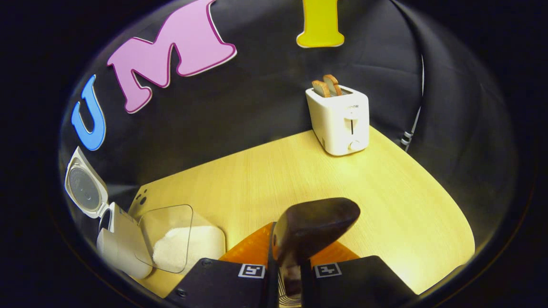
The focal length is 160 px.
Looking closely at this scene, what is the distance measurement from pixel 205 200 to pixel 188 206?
0.149 m

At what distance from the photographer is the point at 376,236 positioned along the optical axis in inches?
6.89

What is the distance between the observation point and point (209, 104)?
0.371m

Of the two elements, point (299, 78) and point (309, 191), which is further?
point (299, 78)

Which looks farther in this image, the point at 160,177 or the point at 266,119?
the point at 160,177

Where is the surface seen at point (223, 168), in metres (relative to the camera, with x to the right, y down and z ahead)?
(-0.164, 0.053, 0.477)

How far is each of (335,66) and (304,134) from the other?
0.276 m

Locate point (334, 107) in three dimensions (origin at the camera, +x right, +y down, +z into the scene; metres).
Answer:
(0.125, -0.110, 0.288)

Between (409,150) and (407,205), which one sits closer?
(407,205)

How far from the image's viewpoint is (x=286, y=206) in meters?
0.295

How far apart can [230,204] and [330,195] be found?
0.763 ft

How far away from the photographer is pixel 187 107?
0.355 meters

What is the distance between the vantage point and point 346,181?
0.298 m

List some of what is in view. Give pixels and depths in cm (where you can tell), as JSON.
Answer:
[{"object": "clear rice tub", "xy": [182, 243]}, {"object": "chopstick holder", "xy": [289, 300]}, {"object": "white toaster", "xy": [340, 119], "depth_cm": 29.9}, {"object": "spoon", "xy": [313, 223]}, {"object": "bench", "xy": [262, 178], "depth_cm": 38.7}]

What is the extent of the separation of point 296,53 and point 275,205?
1.403 feet

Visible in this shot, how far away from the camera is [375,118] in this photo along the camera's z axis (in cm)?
46.3

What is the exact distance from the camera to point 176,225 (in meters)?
0.285

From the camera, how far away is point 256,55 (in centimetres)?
30.1
